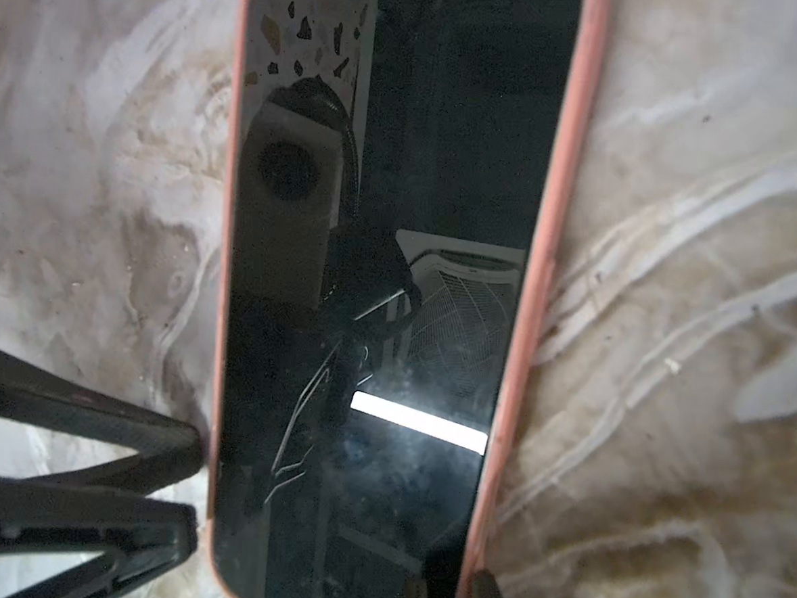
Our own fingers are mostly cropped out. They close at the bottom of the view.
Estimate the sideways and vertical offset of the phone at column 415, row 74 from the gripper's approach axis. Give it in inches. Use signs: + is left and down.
[+0.2, -3.6]
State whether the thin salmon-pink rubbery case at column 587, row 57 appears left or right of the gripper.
right
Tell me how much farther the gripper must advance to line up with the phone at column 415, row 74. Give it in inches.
1.4
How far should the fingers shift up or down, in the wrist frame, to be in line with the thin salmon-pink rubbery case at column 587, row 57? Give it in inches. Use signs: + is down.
-3.6
